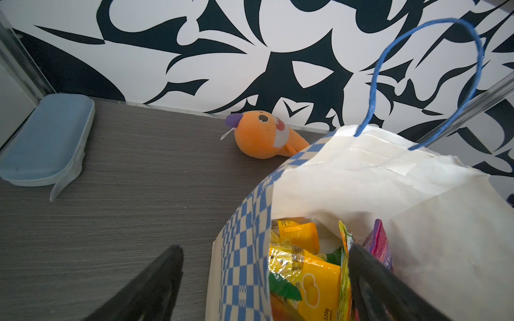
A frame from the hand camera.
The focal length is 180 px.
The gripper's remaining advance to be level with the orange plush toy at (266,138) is 28.1 cm.
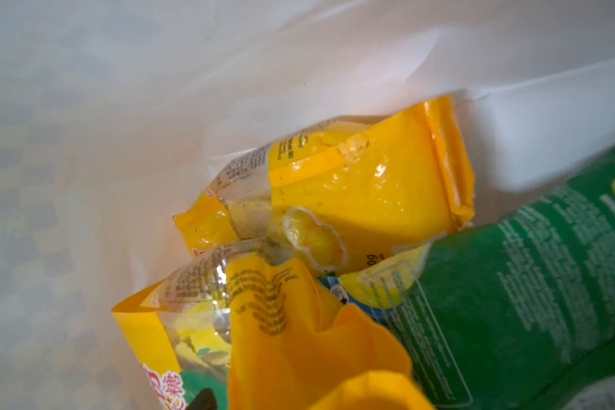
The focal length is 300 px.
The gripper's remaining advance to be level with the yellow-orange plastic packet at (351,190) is 5.7 cm.
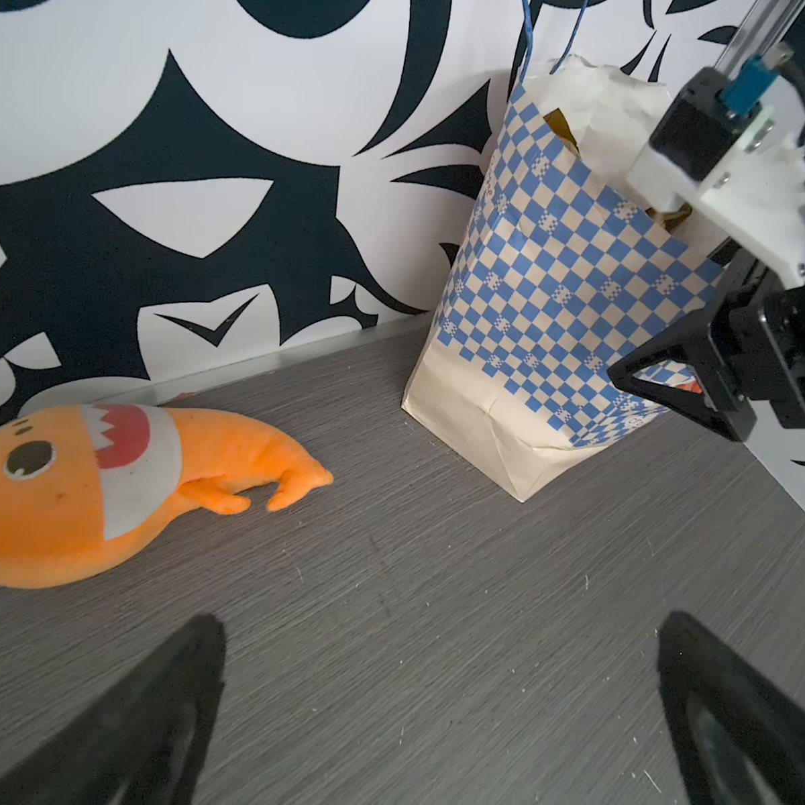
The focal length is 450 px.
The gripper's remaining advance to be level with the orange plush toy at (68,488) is 14.1 cm.
